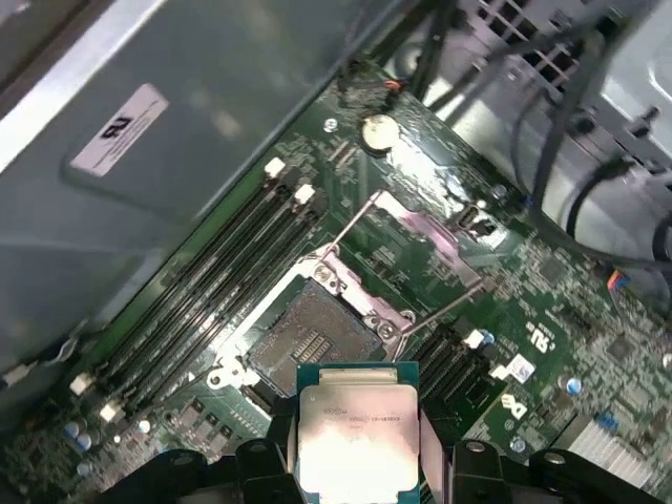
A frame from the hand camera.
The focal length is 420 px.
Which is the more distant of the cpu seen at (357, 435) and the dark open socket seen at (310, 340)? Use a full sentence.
Between the cpu seen at (357, 435) and the dark open socket seen at (310, 340), the one lying at greater depth is the dark open socket.

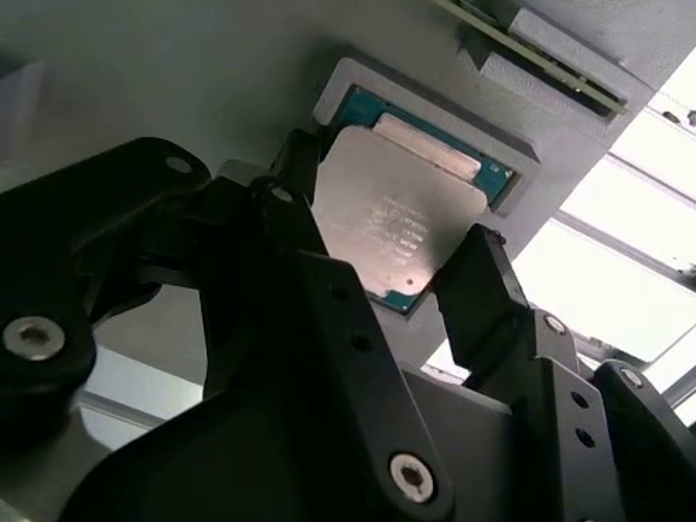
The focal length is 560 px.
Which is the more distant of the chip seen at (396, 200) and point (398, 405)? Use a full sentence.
Between the chip seen at (396, 200) and point (398, 405), the one lying at greater depth is the chip seen at (396, 200).

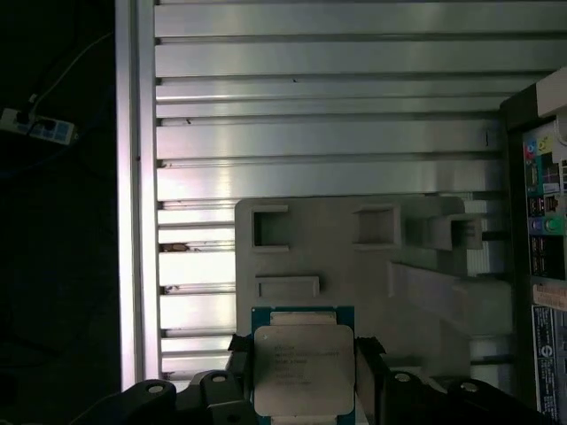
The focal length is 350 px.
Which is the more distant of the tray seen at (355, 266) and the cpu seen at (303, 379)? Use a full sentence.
Between the tray seen at (355, 266) and the cpu seen at (303, 379), the one lying at greater depth is the tray.

